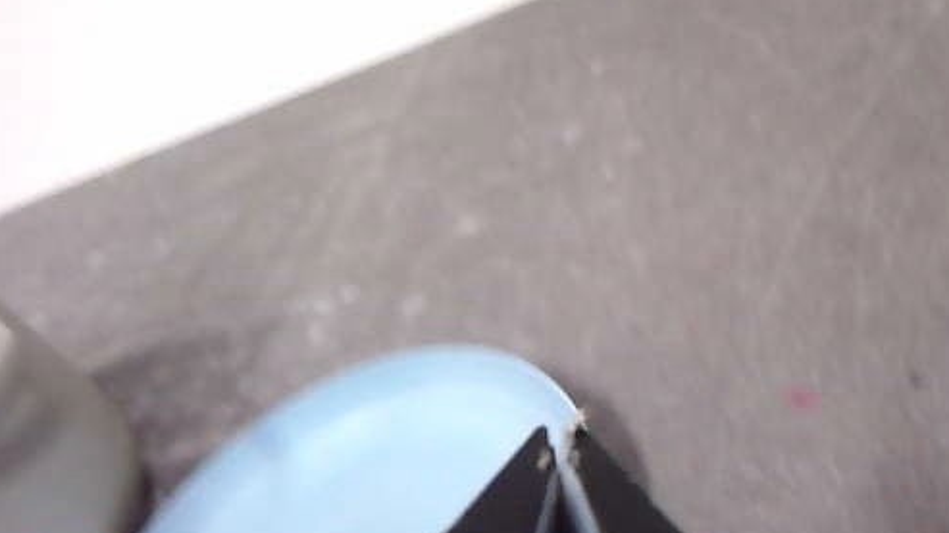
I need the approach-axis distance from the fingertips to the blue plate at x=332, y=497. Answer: About 7.2 in along the axis.
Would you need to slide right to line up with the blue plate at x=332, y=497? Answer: no
